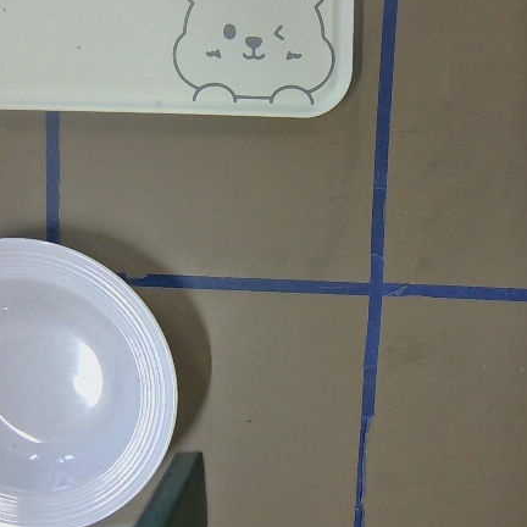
Do you need to move left to be aligned with the plate at (59,388)? Reply YES or NO.
Answer: YES
